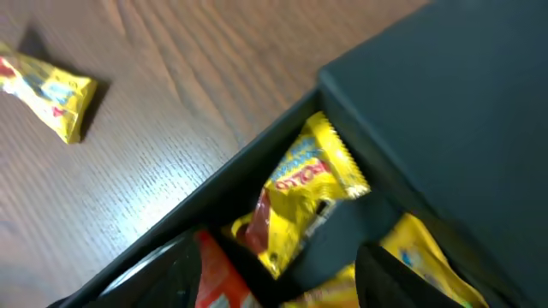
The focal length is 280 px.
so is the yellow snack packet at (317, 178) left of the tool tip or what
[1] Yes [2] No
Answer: 2
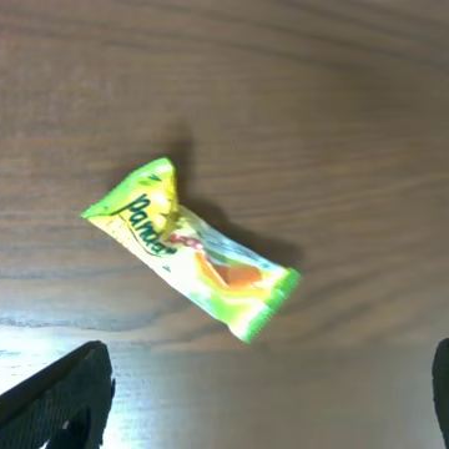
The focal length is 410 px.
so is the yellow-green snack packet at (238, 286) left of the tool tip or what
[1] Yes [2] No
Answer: 1
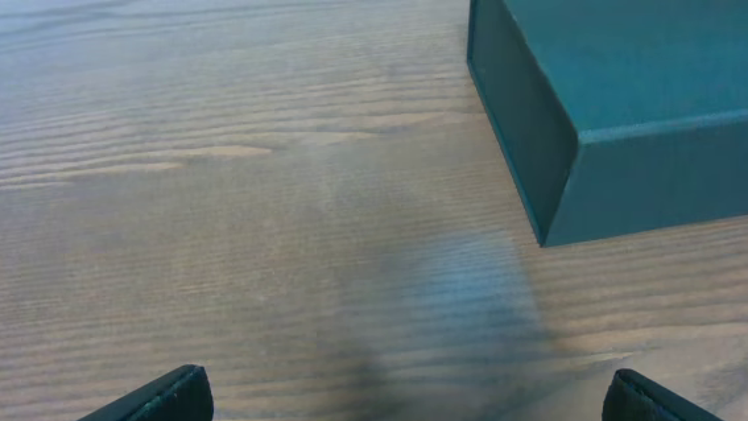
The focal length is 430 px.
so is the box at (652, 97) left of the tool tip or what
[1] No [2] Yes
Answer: 1
